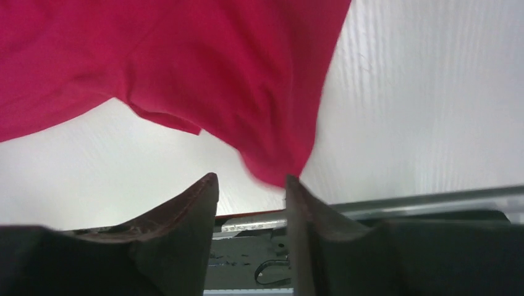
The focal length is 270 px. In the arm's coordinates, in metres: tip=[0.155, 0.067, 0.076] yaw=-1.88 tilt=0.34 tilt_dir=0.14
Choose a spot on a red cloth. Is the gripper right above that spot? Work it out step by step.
Red cloth: at (213, 65)
Spot straight below the gripper: (264, 127)
Error right in the image ~ -0.035 m
Error up in the image ~ 0.046 m
Image right, in the arm's axes = (cos(yaw), sin(yaw)) = (cos(-1.88), sin(-1.88)) = (-0.304, -0.953)
Image up, in the arm's axes = (-sin(yaw), cos(yaw)) = (0.953, -0.304)
Move = error right * image right + error up * image up = -0.035 * (-0.304, -0.953) + 0.046 * (0.953, -0.304) = (0.054, 0.019) m
New position = tip + move = (0.155, 0.067) + (0.054, 0.019) = (0.209, 0.086) m
Length of the move = sqrt(0.054**2 + 0.019**2) = 0.057 m
Lined up (within 0.02 m)? 0.057 >= 0.02, so no
